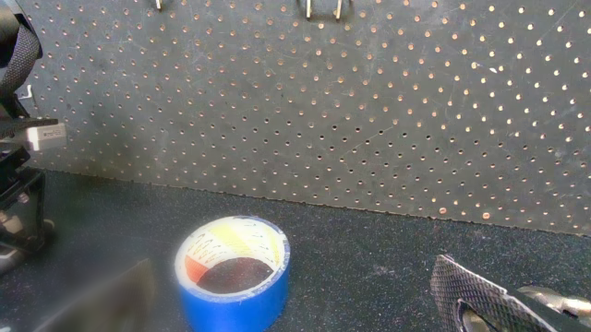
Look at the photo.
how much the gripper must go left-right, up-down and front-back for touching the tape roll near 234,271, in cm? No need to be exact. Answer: Your fingertips get to the tape roll near 234,271 if you move the hand 6 centimeters left, 15 centimeters down and 13 centimeters forward.
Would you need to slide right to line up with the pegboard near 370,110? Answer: Yes
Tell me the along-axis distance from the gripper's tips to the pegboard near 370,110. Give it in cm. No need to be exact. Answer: Along the gripper's pointing direction, the pegboard near 370,110 lies ahead of the fingertips by 24 centimeters.
